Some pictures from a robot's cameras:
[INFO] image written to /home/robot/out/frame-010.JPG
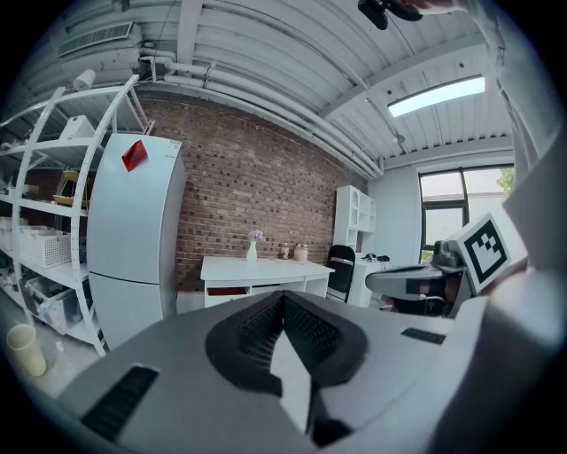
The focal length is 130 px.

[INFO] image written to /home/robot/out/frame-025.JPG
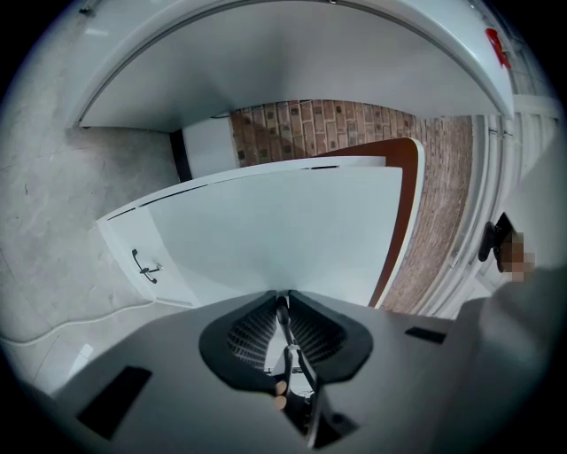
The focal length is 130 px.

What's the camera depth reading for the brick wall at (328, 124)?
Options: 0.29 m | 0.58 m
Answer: 0.58 m
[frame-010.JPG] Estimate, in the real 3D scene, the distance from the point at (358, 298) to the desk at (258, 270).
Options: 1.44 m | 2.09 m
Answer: 1.44 m
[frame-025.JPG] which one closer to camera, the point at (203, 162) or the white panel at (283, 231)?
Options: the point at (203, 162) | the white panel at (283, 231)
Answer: the white panel at (283, 231)
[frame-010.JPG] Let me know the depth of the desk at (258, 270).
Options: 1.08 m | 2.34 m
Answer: 1.08 m
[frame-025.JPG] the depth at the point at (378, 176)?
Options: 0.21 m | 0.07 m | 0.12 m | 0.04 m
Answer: 0.07 m
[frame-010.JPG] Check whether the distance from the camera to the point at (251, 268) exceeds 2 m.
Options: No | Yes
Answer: No
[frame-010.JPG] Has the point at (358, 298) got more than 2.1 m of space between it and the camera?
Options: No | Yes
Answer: No
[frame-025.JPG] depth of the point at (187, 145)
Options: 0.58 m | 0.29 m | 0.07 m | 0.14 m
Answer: 0.58 m
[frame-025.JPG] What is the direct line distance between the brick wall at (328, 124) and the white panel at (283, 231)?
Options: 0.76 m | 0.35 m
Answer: 0.76 m
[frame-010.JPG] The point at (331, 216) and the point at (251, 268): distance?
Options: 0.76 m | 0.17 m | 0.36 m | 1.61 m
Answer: 1.61 m
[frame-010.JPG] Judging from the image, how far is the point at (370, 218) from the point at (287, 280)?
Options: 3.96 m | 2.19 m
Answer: 2.19 m
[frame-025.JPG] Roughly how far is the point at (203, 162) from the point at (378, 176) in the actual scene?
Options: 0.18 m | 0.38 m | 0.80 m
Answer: 0.80 m
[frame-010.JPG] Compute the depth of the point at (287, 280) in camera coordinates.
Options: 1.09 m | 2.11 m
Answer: 1.09 m
